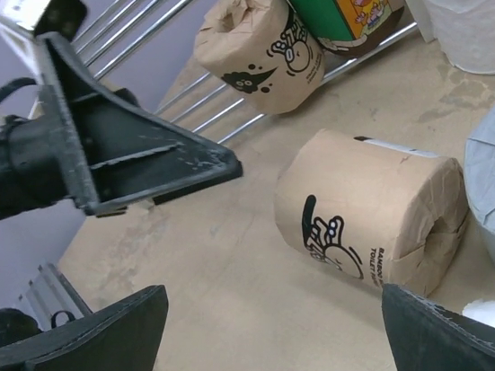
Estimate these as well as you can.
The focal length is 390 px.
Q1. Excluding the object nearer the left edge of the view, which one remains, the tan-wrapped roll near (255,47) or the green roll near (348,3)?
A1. the green roll

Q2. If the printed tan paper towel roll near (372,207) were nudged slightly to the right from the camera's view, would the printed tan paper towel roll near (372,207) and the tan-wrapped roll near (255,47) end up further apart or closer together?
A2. further apart

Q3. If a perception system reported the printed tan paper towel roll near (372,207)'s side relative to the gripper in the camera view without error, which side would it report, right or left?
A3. right

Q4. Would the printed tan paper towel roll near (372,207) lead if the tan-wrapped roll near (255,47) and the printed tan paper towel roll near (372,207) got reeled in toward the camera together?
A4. yes

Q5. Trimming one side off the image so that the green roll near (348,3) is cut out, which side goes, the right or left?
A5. right

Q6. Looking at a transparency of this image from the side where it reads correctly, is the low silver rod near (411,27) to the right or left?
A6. right

